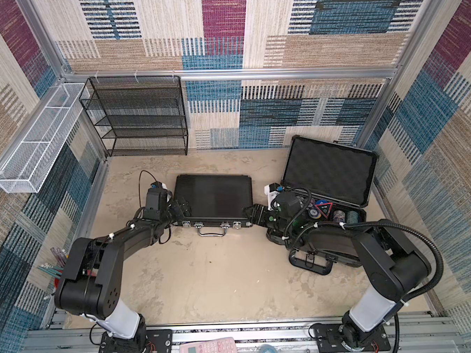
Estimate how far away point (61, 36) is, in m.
0.86
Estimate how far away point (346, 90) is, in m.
1.04
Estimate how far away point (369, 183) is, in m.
0.99
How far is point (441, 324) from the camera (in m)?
0.79
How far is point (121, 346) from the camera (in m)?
0.69
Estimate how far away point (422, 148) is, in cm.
87.4
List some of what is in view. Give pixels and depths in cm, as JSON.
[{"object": "blue tape roll", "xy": [273, 349], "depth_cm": 72.7}, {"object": "white wire mesh basket", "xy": [27, 168], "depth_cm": 71.9}, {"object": "black wire mesh shelf", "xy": [133, 115], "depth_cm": 111.8}]
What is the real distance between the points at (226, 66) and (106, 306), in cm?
82.5
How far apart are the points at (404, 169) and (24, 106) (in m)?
1.27
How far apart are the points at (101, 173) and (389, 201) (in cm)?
122.5
